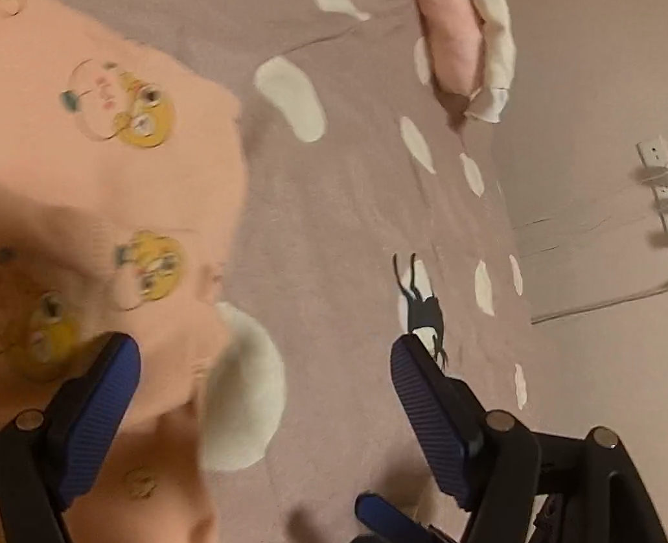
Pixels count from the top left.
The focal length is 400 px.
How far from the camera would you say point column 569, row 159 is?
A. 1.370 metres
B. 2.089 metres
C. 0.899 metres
C
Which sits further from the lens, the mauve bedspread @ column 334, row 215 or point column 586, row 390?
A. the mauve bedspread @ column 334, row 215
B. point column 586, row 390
B
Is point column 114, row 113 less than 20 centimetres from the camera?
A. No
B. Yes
B
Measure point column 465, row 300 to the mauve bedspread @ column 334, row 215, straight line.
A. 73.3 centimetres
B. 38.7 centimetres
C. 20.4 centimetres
C
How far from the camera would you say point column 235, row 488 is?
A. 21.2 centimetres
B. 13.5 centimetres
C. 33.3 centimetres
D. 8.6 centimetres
B
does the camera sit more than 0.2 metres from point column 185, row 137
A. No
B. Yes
A
